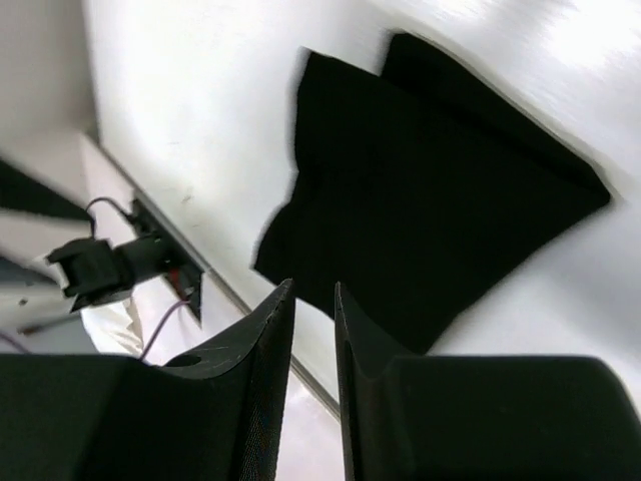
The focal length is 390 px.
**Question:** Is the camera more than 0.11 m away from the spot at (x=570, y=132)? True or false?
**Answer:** True

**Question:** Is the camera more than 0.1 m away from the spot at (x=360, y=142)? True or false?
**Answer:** True

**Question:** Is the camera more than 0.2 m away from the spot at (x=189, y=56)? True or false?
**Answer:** True

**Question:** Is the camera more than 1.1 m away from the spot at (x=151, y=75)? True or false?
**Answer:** False

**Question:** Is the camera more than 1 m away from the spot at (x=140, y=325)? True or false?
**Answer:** False

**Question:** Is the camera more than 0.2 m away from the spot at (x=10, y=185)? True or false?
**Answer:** False

